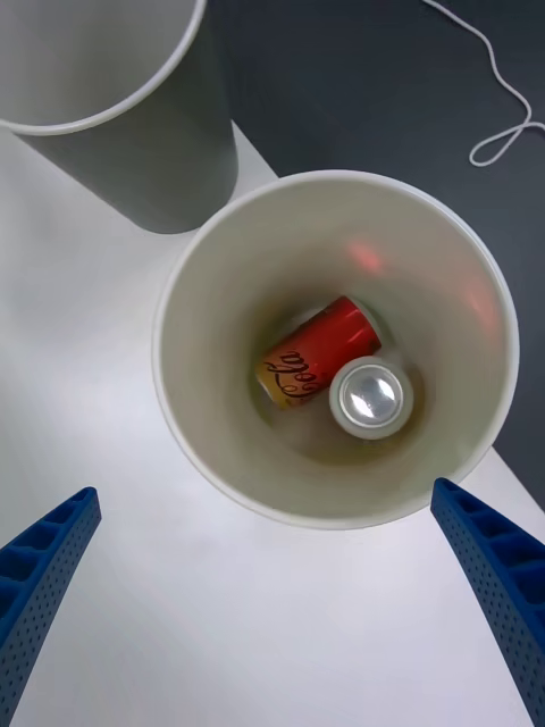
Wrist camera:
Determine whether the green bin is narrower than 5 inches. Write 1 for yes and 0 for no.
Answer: 0
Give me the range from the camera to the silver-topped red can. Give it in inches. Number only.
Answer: 14.0
